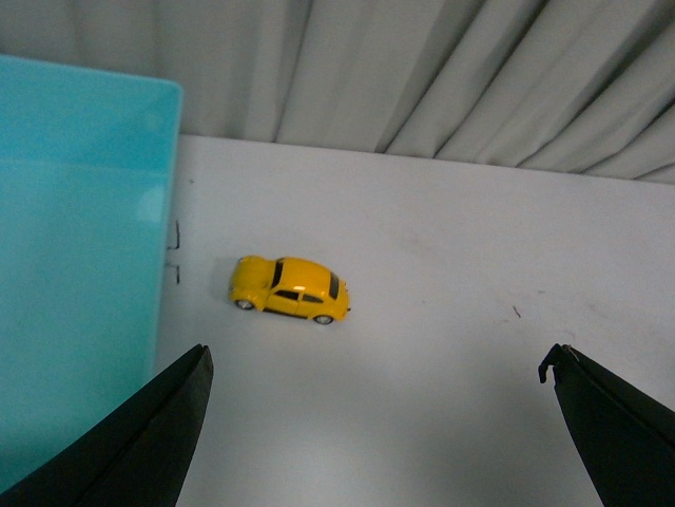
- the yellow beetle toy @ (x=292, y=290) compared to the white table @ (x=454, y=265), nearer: the yellow beetle toy
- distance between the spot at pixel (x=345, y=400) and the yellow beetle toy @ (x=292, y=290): 0.098 m
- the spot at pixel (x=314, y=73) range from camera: 0.426 m
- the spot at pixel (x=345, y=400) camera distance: 0.340 m
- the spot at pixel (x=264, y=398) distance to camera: 0.322 m
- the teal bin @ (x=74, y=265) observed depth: 0.339 m
